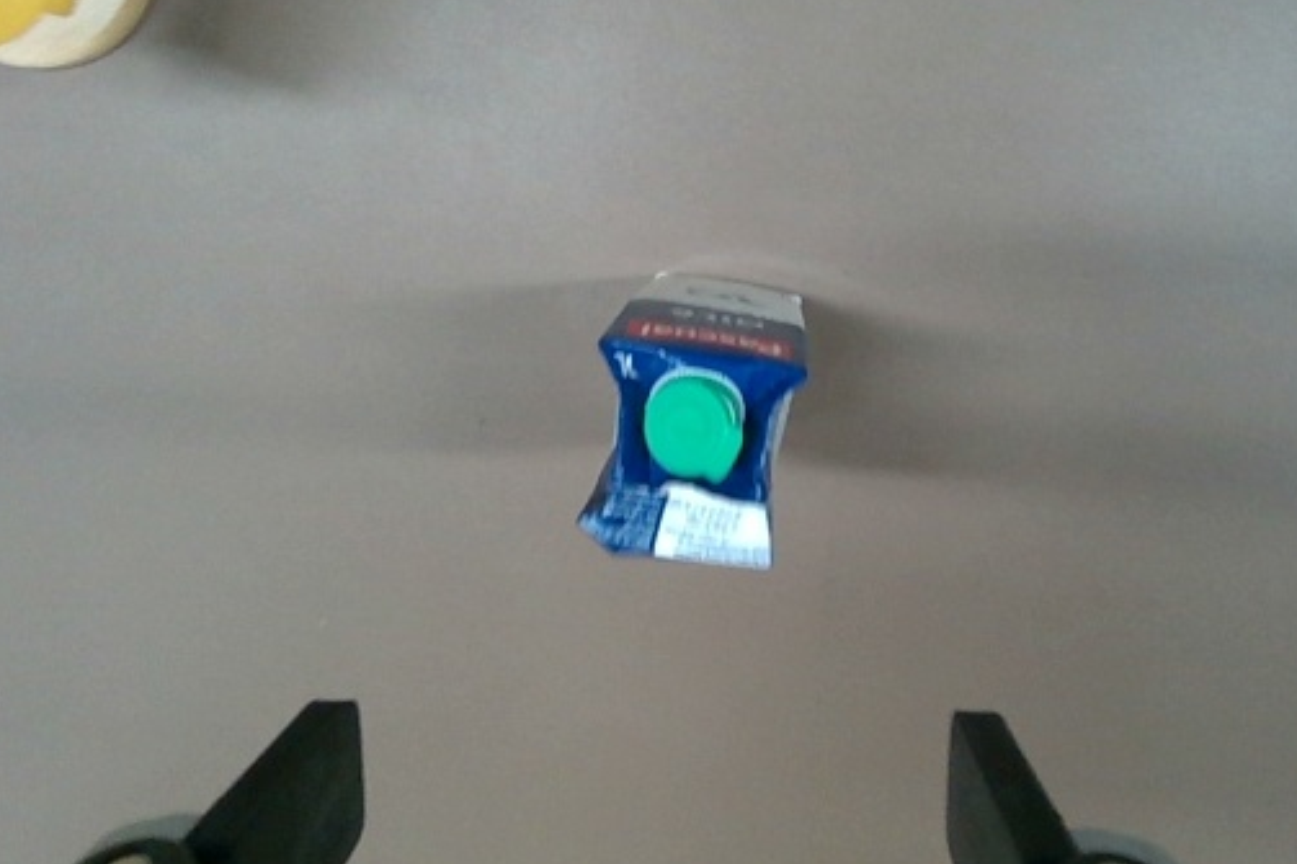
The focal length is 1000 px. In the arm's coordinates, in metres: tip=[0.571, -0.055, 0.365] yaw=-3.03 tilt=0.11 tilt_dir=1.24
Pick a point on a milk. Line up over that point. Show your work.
Milk: at (697, 432)
Where the gripper would land: (712, 482)
Gap right in the picture ≈ -0.004 m
Gap up in the picture ≈ 0.018 m
Picture right, in the arm's axes = (cos(yaw), sin(yaw)) = (cos(-3.03), sin(-3.03)) = (-0.994, -0.111)
Picture up, in the arm's axes = (-sin(yaw), cos(yaw)) = (0.111, -0.994)
Move = gap right × picture right + gap up × picture up = -0.004 × (-0.994, -0.111) + 0.018 × (0.111, -0.994) = (0.006, -0.017) m
Target = tip + move = (0.571, -0.055) + (0.006, -0.017) = (0.577, -0.072) m
Distance to move = √(0.006² + (-0.017)²) = 0.018 m
Lined up already (within 0.02 m)? 0.018 < 0.02, so yes
